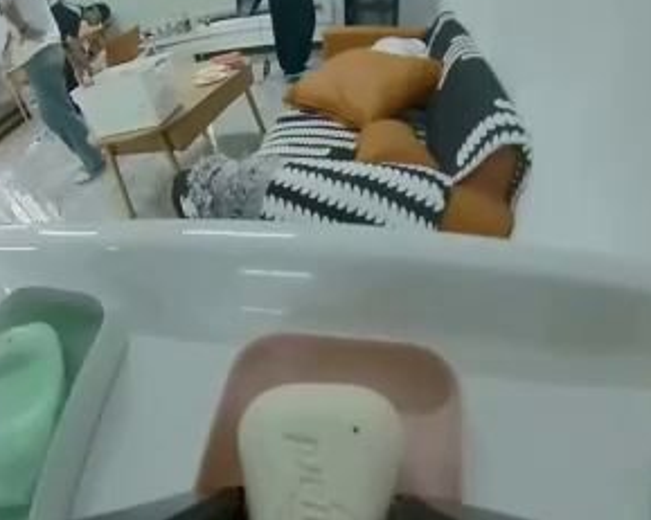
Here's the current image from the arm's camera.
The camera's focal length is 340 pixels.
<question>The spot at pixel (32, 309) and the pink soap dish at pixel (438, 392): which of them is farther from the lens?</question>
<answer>the spot at pixel (32, 309)</answer>
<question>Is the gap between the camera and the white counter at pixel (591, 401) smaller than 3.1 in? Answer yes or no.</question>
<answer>no</answer>
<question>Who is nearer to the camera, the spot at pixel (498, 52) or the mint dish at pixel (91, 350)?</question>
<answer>the mint dish at pixel (91, 350)</answer>
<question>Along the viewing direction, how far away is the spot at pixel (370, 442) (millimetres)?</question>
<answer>about 88 mm</answer>
